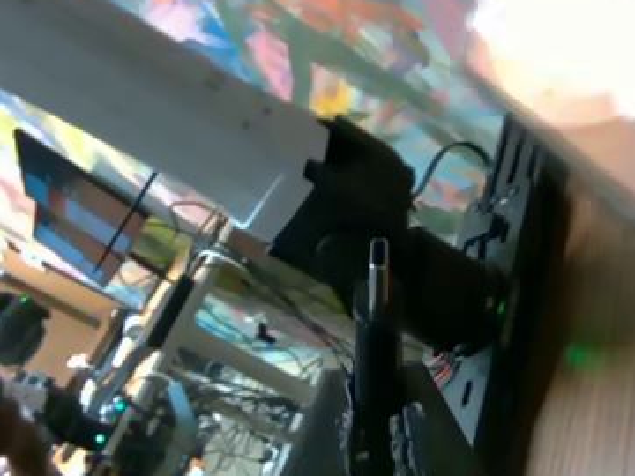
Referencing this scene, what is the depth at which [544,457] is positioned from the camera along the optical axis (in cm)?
28.9

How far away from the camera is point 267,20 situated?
1026 millimetres

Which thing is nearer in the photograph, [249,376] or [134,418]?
[134,418]

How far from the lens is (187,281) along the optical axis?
4.741 feet

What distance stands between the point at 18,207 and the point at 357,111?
1962 mm

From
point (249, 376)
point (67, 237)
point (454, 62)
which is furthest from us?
point (67, 237)

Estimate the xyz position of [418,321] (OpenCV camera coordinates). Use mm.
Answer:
(59, 48, 330)

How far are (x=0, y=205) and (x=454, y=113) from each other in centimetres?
232.5

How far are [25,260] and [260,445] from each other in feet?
5.64

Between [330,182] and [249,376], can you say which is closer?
[330,182]

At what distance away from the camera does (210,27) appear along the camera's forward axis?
1102mm

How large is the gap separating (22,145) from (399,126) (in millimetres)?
1007

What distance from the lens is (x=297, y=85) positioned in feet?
3.77

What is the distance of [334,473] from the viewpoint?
0.07m

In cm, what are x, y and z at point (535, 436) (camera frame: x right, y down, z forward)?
(11.6, 10.5, 30.2)

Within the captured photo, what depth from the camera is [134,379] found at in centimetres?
137.7

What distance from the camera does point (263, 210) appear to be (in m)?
0.28

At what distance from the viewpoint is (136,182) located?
1.63m

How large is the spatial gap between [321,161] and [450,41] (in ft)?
2.27

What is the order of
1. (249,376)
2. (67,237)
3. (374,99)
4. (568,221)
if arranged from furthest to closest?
(67,237) > (249,376) > (374,99) > (568,221)

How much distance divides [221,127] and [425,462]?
22.9 cm

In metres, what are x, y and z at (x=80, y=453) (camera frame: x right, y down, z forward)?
(-0.551, 0.503, 1.409)

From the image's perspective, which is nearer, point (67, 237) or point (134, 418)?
point (134, 418)
